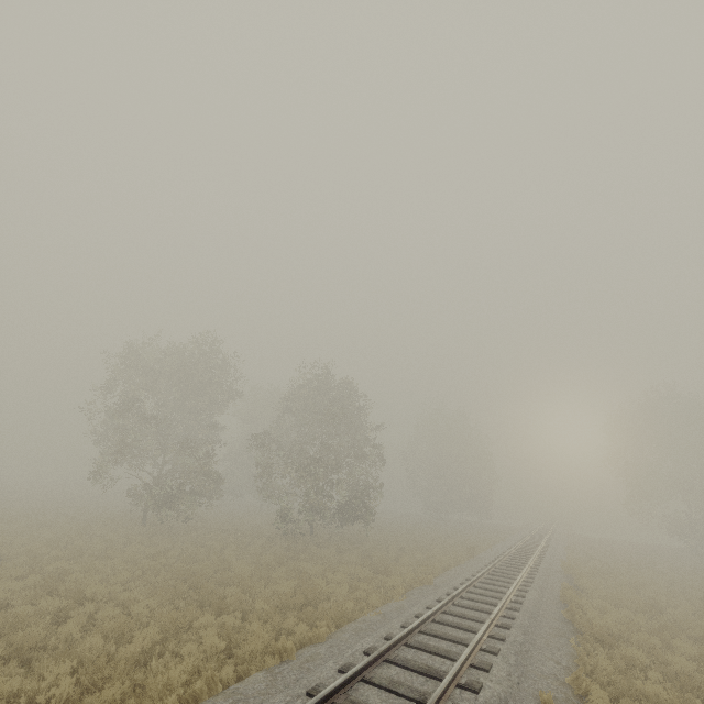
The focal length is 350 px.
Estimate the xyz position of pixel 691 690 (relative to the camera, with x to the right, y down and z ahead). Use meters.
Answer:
(8.03, 8.00, 8.33)

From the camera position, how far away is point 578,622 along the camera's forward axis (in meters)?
11.8

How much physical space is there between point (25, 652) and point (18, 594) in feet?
12.5

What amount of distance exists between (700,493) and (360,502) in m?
34.9

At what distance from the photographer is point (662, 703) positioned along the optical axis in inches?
283

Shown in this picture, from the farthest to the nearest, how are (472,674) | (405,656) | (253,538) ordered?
(253,538), (405,656), (472,674)

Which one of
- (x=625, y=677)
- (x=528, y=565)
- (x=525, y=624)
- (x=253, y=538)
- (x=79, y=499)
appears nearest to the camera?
(x=625, y=677)

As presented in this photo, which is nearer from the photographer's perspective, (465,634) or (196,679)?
(196,679)

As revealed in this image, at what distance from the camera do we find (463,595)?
13023 mm

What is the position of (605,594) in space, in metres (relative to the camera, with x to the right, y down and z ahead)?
(11.71, 11.20, 16.25)

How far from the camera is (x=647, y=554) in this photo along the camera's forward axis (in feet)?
107

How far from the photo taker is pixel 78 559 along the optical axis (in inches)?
578

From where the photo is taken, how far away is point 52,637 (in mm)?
8320

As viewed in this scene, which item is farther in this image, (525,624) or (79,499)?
(79,499)

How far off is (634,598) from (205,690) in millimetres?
18536

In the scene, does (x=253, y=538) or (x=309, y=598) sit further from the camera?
(x=253, y=538)

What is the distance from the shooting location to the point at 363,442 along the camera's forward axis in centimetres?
2759

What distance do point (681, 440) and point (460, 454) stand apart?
2503 centimetres

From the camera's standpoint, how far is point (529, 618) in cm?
1152

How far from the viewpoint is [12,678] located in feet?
20.9
